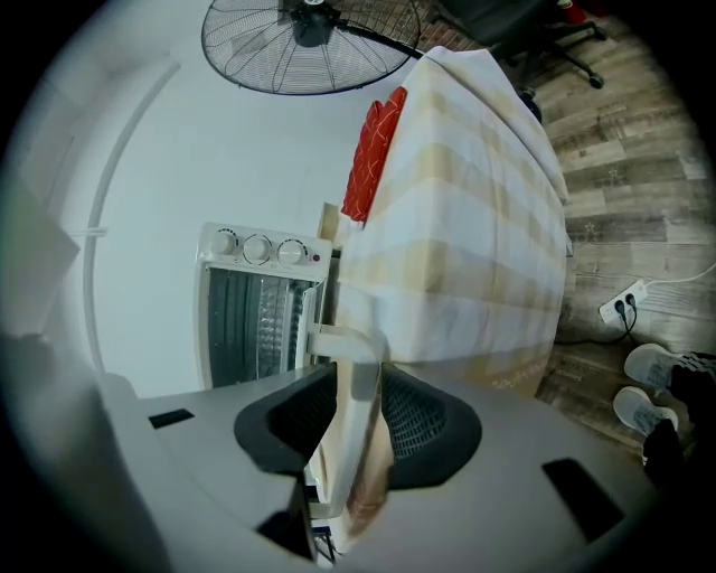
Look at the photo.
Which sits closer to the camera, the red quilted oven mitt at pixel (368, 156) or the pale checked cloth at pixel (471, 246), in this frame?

The pale checked cloth is the nearer one.

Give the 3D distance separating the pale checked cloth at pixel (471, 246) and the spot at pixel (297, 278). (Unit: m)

I'd say 0.268 meters.

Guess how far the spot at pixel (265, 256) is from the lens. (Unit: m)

Roughly 0.264 meters from the viewpoint.

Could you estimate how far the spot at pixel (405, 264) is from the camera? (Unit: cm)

The depth is 10.7 centimeters.

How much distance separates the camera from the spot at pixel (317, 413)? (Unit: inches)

Approximately 3.1 inches.

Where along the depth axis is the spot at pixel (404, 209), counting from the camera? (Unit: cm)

Somewhere near 11.5 centimeters.

